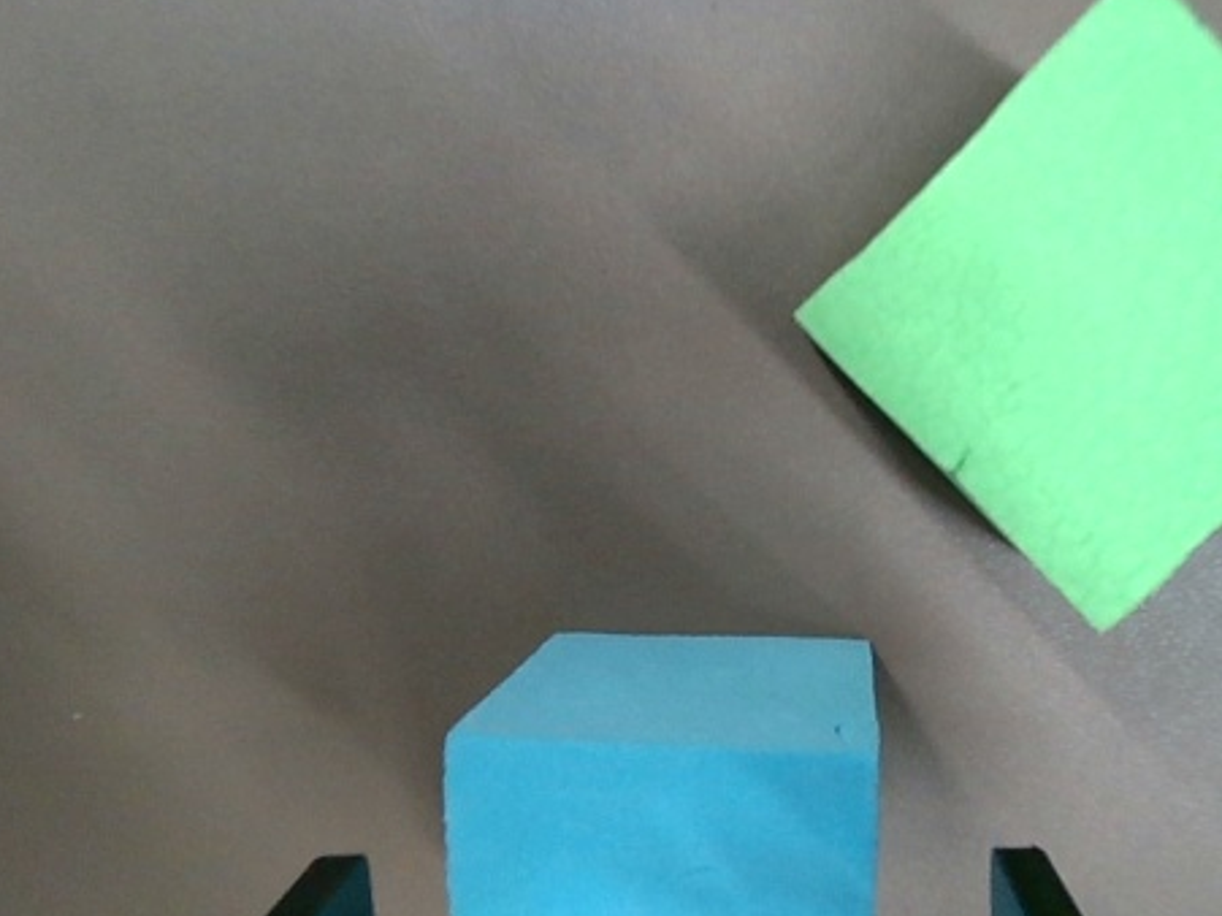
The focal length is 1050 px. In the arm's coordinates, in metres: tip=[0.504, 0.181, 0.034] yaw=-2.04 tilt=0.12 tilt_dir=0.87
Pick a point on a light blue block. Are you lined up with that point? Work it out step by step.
Light blue block: at (659, 795)
Where the gripper would land: (685, 868)
Gap right in the image: about 0.001 m
Gap up in the image: about 0.021 m
Image right, in the arm's axes = (cos(yaw), sin(yaw)) = (cos(-2.04), sin(-2.04)) = (-0.452, -0.892)
Image up, in the arm's axes = (-sin(yaw), cos(yaw)) = (0.892, -0.452)
Move = gap right * image right + gap up * image up = 0.001 * (-0.452, -0.892) + 0.021 * (0.892, -0.452) = (0.018, -0.010) m
New position = tip + move = (0.504, 0.181) + (0.018, -0.010) = (0.522, 0.171) m
Distance to move = sqrt(0.018^2 + (-0.010)^2) = 0.021 m
Lined up (within 0.02 m)? 0.021 >= 0.02, so no
